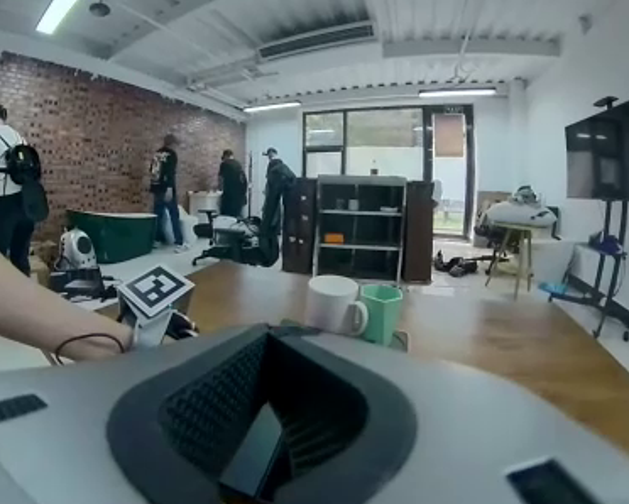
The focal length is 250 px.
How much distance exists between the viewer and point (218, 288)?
2.086ft

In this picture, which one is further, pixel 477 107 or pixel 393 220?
pixel 477 107

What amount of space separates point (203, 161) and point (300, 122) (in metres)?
2.048

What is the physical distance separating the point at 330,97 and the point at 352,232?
3.315 meters

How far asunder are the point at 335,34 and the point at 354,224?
204.3cm

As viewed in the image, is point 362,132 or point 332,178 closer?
point 332,178

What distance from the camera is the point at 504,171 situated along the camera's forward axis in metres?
3.942

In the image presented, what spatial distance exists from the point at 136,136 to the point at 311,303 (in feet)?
12.665

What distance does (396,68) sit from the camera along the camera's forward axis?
343.1 centimetres

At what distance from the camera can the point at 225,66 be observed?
290.4 cm

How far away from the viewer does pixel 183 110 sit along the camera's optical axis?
3.530 m

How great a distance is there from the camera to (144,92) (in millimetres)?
2730

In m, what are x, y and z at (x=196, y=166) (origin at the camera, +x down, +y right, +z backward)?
(-1.521, -2.134, -4.141)

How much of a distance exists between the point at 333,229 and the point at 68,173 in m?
3.209

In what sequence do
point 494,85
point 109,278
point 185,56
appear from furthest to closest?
point 494,85 > point 185,56 > point 109,278

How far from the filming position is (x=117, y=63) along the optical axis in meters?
2.174

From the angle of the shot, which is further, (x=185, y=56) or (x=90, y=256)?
(x=185, y=56)

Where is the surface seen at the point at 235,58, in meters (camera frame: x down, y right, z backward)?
(-2.773, -1.062, -2.882)

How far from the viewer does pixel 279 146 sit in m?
4.749

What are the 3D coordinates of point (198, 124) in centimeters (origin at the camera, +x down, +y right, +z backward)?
(-228.3, -207.3, -391.0)

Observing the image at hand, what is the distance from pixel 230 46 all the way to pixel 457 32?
2948 mm

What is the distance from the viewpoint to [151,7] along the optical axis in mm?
1504

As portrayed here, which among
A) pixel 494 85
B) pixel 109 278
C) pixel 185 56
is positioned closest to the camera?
pixel 109 278
